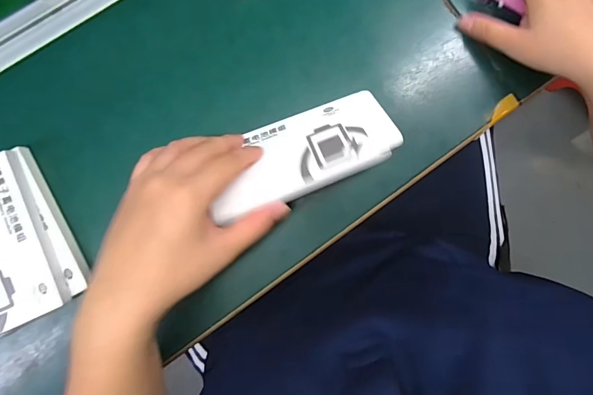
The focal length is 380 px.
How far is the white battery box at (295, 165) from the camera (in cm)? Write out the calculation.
Endpoints: (211, 210), (403, 139)
Real size ≈ 17.1 cm
Apparent size = √((403 − 211)² + (210 − 139)²) = 205 px
Distance from the camera = focal length × real size / apparent size = 380 × 17.1 / 205 = 31.7 cm
